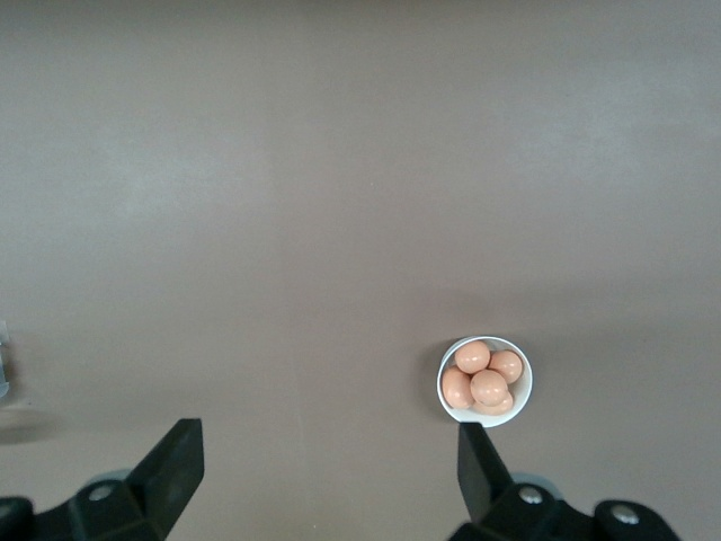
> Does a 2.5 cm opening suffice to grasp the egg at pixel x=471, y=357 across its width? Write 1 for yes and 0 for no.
0
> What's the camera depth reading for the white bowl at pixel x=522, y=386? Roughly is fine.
55 cm
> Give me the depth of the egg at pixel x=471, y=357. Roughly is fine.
53 cm
